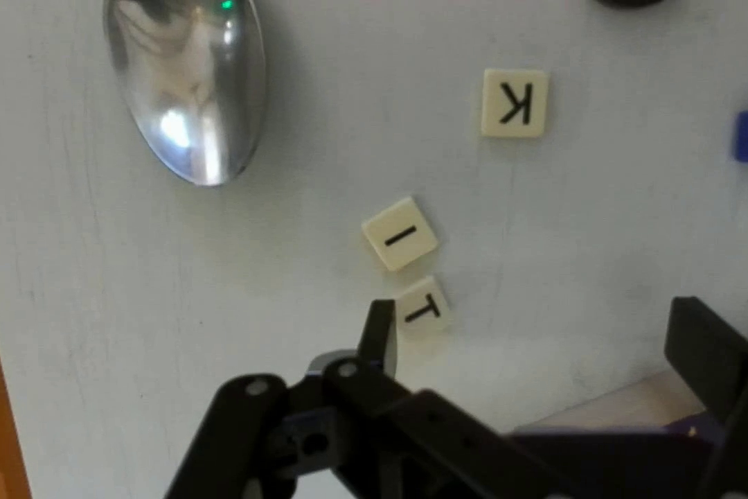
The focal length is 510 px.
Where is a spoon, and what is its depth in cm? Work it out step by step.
Position in the image: (192, 82)
Edge pixels: (122, 93), (265, 93)
Size in pixels = 265 - 122 = 143 px
Physical size ≈ 3.5 cm
Distance from the camera = focal length × physical size / size in pixels = 510 × 3.5 / 143 = 12.5 cm
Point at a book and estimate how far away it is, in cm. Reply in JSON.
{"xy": [644, 405], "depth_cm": 17.2}
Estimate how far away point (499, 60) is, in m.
0.146
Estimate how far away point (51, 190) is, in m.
0.156
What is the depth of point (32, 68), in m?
0.143
